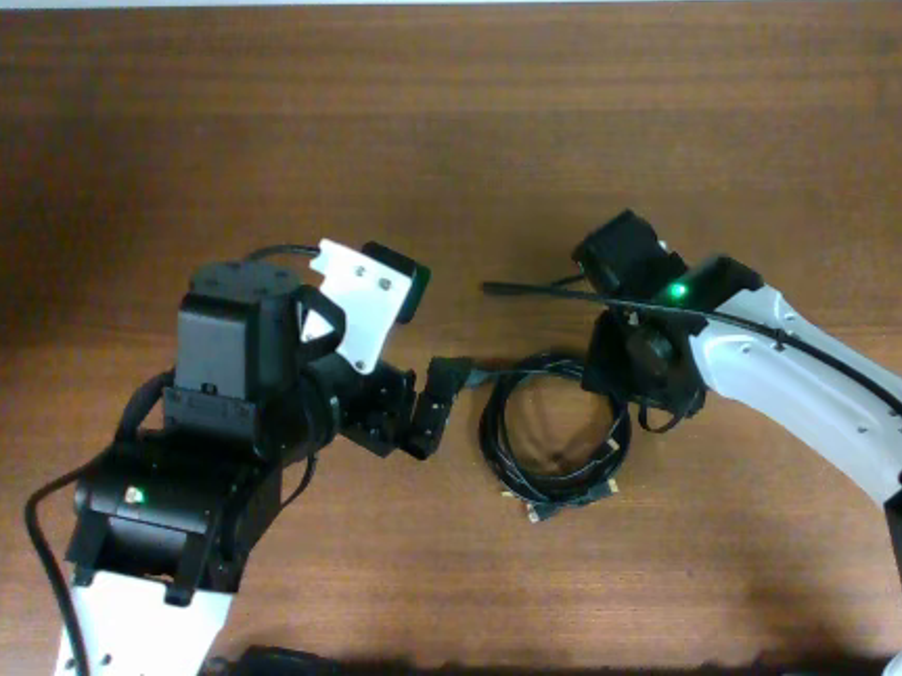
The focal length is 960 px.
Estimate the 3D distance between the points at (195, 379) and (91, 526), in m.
0.084
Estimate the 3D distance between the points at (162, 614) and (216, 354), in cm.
12.5
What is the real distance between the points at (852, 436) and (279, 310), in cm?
30.7
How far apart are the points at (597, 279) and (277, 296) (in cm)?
27.9
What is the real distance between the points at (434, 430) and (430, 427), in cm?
0.3
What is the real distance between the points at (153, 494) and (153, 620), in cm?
5.7
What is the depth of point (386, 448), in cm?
61.2
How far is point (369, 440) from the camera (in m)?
0.617
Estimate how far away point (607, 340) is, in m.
0.794
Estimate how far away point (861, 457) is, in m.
0.495
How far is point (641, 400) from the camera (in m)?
0.790
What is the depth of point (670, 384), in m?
0.744
